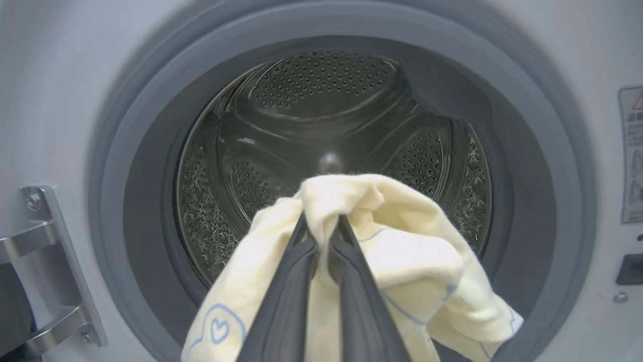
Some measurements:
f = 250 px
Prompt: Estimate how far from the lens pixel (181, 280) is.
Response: Roughly 21.6 centimeters from the viewpoint.

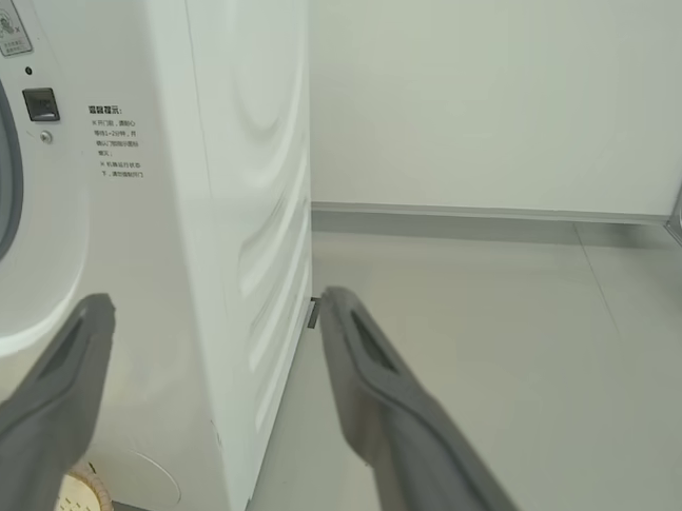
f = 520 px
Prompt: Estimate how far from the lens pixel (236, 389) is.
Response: Roughly 48.9 centimeters from the viewpoint.

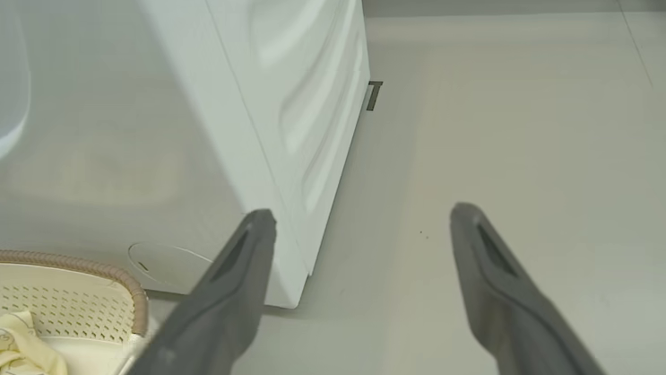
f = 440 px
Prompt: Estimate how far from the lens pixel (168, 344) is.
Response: Roughly 7.3 centimeters from the viewpoint.

